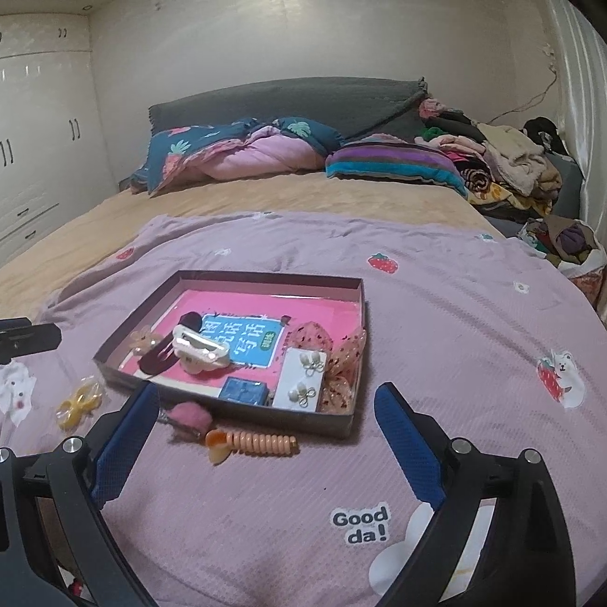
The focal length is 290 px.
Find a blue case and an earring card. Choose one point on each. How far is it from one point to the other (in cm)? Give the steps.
Blue case: at (244, 390), depth ≈ 26.8 cm
Earring card: at (300, 383), depth ≈ 26.1 cm
Gap in the image plane ≈ 5.3 cm
Depth gap = 26.8 - 26.1 = 0.7 cm
Straight-line distance = √(gap in the image plane² + depth gap²) = √(5.3² + 0.7²) = 5.3 cm
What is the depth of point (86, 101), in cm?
183.3
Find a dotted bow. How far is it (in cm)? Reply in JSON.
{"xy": [339, 362], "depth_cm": 27.4}
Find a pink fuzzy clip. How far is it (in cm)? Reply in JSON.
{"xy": [187, 417], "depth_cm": 24.6}
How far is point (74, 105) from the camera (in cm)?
172.5
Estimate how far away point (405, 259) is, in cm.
48.4
